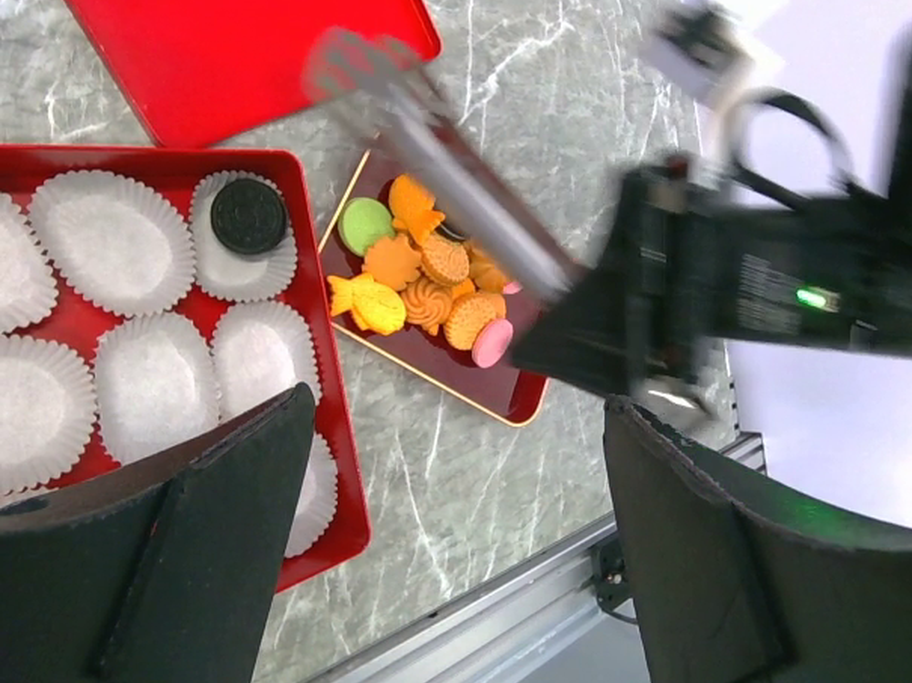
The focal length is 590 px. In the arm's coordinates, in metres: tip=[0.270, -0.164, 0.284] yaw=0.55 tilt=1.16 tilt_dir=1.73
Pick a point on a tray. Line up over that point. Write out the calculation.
Tray: pixel (169, 171)
Where the gripper would land: (188, 405)
Error right in the image ≈ -0.021 m
Error up in the image ≈ 0.130 m
Image right, in the arm's axes = (cos(yaw), sin(yaw)) = (cos(0.55), sin(0.55)) = (0.853, 0.523)
Image up, in the arm's axes = (-sin(yaw), cos(yaw)) = (-0.523, 0.853)
Move = error right × image right + error up × image up = -0.021 × (0.853, 0.523) + 0.130 × (-0.523, 0.853) = (-0.086, 0.100) m
Goal = tip + move = (0.270, -0.164) + (-0.086, 0.100) = (0.184, -0.064) m
Length of the move = √((-0.086)² + 0.100²) = 0.132 m
Lined up already (within 0.02 m)? 0.132 ≥ 0.02, so no
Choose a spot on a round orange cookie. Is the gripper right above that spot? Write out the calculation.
Round orange cookie: pixel (443, 258)
Where the gripper would land: (188, 405)
Error right in the image ≈ 0.167 m
Error up in the image ≈ 0.112 m
Image right, in the arm's axes = (cos(yaw), sin(yaw)) = (cos(0.55), sin(0.55)) = (0.853, 0.523)
Image up, in the arm's axes = (-sin(yaw), cos(yaw)) = (-0.523, 0.853)
Move = error right × image right + error up × image up = 0.167 × (0.853, 0.523) + 0.112 × (-0.523, 0.853) = (0.084, 0.183) m
Goal = tip + move = (0.270, -0.164) + (0.084, 0.183) = (0.354, 0.019) m
Length of the move = √(0.084² + 0.183²) = 0.201 m
Lined up (within 0.02 m)? 0.201 ≥ 0.02, so no
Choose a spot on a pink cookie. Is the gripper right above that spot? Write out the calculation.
Pink cookie: pixel (490, 344)
Where the gripper would land: (188, 405)
Error right in the image ≈ 0.227 m
Error up in the image ≈ 0.053 m
Image right, in the arm's axes = (cos(yaw), sin(yaw)) = (cos(0.55), sin(0.55)) = (0.853, 0.523)
Image up, in the arm's axes = (-sin(yaw), cos(yaw)) = (-0.523, 0.853)
Move = error right × image right + error up × image up = 0.227 × (0.853, 0.523) + 0.053 × (-0.523, 0.853) = (0.166, 0.164) m
Goal = tip + move = (0.270, -0.164) + (0.166, 0.164) = (0.436, 0.000) m
Length of the move = √(0.166² + 0.164²) = 0.233 m
Lined up (within 0.02 m)? 0.233 ≥ 0.02, so no
